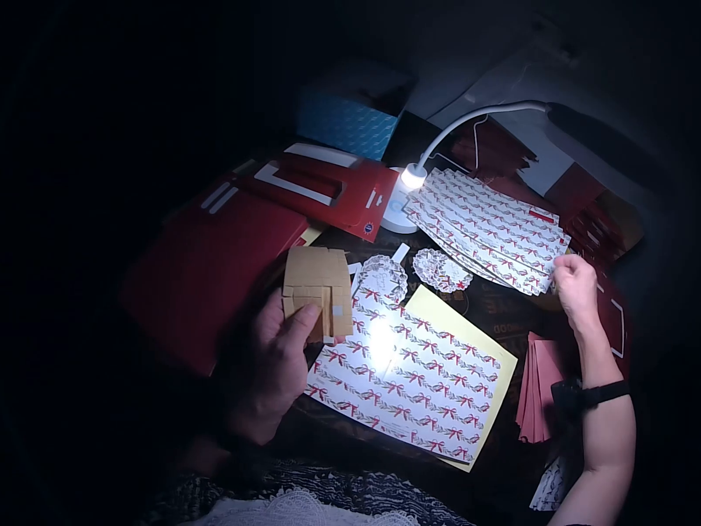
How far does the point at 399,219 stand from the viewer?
0.44m

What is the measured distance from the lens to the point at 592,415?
0.18 m

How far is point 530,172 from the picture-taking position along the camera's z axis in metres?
0.65

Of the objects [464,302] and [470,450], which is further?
[464,302]

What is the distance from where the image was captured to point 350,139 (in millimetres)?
516

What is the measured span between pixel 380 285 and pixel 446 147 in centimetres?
46.2

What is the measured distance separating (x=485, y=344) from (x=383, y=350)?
0.17 m

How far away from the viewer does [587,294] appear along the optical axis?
251 mm

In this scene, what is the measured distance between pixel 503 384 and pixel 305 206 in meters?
0.41

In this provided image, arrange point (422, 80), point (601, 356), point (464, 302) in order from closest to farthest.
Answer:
1. point (601, 356)
2. point (464, 302)
3. point (422, 80)

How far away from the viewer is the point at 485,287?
1.430 feet

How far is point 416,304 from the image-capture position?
0.39 meters

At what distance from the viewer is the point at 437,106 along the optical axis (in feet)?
2.21

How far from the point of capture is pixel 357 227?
15.30 inches

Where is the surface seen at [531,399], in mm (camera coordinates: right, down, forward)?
(276, 223, 315)

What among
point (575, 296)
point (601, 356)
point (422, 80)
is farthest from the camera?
point (422, 80)

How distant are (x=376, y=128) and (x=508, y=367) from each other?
49.5cm

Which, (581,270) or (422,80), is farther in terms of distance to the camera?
(422,80)

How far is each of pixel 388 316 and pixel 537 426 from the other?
29.7 cm

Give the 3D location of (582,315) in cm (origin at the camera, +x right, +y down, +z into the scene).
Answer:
(29.3, 6.9, 24.5)

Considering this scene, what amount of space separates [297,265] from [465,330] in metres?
0.27

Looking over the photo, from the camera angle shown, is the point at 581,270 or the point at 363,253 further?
the point at 363,253

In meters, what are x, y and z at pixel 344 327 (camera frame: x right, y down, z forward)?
(-0.007, 0.064, 0.264)
